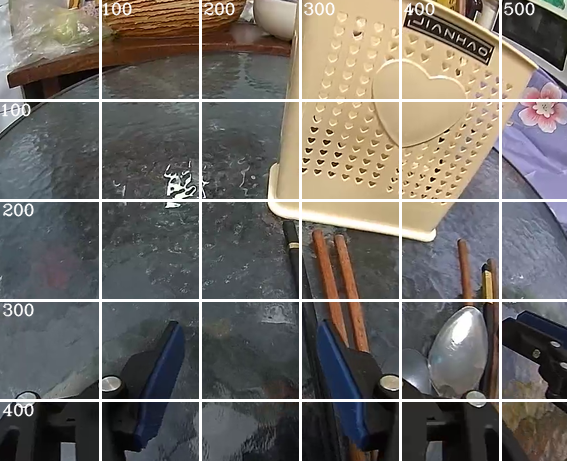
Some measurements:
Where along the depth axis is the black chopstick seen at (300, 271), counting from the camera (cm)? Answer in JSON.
{"result_cm": 17.4}
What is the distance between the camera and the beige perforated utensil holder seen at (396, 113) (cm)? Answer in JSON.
{"result_cm": 14.4}
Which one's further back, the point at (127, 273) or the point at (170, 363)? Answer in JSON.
{"result": "point at (127, 273)"}
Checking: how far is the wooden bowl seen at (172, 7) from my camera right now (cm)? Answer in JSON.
{"result_cm": 47.9}
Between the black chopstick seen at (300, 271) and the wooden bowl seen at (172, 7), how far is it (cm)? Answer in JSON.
{"result_cm": 62.9}
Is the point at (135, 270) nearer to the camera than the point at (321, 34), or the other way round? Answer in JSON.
{"result": "point at (321, 34)"}
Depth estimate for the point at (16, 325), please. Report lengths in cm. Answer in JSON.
{"result_cm": 11.1}
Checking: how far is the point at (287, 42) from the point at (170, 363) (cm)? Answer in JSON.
{"result_cm": 75.8}
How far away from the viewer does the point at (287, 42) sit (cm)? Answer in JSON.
{"result_cm": 64.6}
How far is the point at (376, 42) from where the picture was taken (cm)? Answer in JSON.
{"result_cm": 11.8}
